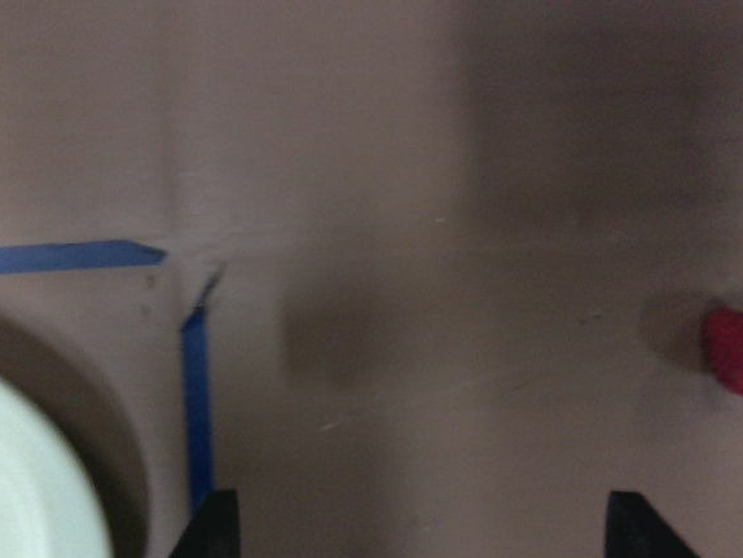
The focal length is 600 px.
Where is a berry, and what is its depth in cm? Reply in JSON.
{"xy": [739, 350], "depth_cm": 22.5}
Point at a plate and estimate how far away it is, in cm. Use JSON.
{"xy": [8, 517], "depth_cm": 21.2}
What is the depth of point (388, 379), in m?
0.222
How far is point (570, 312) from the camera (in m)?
0.225
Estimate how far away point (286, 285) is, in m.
0.212
